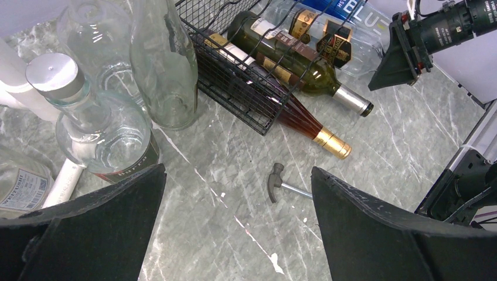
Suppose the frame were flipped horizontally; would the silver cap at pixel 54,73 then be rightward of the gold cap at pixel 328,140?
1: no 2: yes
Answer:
2
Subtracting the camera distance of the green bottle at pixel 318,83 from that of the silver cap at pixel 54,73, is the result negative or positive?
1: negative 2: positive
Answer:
1
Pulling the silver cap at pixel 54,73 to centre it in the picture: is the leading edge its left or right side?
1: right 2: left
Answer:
1
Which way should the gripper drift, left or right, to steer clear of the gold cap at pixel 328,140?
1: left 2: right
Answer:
1
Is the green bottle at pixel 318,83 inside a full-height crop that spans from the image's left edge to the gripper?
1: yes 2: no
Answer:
2
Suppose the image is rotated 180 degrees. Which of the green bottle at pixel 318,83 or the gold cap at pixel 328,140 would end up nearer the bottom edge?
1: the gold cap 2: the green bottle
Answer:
2
